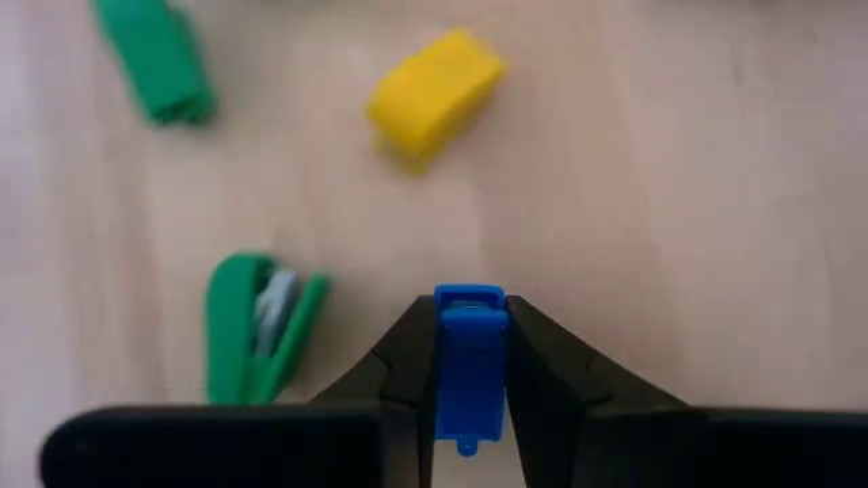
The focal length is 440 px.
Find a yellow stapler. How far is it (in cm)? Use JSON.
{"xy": [434, 82], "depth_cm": 10.8}
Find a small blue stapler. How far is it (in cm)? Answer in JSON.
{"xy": [471, 355], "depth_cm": 9.4}
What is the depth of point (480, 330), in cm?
9.3
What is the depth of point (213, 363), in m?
0.106
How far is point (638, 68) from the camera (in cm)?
12.9
